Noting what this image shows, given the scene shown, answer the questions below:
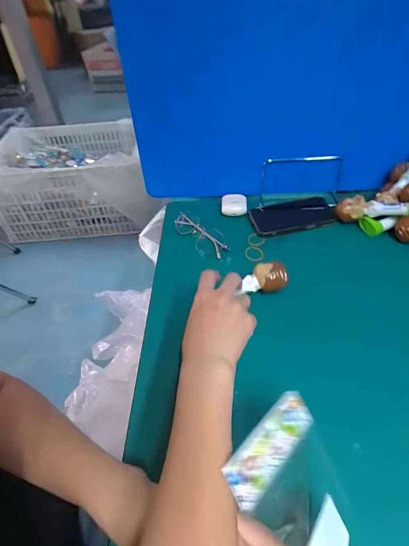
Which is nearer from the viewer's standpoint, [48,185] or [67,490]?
[67,490]

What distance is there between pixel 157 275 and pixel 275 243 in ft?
0.690

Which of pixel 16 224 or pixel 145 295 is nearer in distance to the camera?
pixel 145 295

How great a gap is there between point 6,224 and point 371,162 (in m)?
1.879

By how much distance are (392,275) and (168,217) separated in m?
0.403

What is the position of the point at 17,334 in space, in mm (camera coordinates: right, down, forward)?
(-817, 268, 1321)

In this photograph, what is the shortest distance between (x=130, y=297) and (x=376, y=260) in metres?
0.514

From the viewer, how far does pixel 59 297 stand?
4.662ft

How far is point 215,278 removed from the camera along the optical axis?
352 mm

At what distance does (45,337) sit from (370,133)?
4.483ft

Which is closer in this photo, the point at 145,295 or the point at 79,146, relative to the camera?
the point at 145,295

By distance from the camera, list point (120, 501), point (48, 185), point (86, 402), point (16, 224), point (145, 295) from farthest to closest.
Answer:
point (16, 224)
point (48, 185)
point (145, 295)
point (86, 402)
point (120, 501)

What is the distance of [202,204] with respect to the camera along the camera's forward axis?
0.601m

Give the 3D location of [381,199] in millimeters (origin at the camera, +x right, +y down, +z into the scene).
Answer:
(303, -125, 515)

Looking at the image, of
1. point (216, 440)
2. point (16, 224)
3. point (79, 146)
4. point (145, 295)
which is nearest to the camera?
point (216, 440)

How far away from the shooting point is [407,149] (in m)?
0.599

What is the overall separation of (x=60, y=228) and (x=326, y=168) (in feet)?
5.281

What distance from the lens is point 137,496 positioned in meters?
0.248

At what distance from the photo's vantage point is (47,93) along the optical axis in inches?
79.39

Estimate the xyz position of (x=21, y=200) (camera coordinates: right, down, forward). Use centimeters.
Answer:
(-99.2, -39.2, 163.2)

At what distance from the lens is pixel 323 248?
517 mm

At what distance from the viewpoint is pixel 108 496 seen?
0.825ft

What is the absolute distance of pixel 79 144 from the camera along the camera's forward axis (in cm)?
201.5
